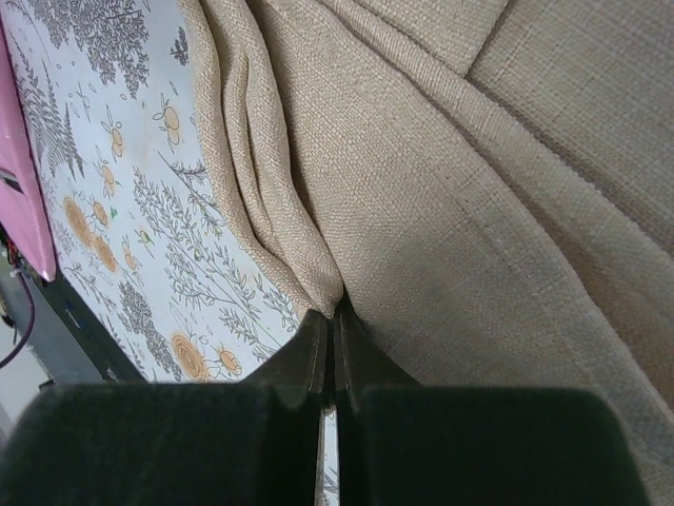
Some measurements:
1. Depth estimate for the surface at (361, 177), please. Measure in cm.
10.8 cm
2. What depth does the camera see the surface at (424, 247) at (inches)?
4.1 in
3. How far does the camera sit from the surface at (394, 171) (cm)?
10.2 cm
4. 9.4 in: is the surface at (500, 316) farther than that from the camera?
no
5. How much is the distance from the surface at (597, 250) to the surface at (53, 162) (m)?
0.350 m
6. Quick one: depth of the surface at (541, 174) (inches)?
3.3 in
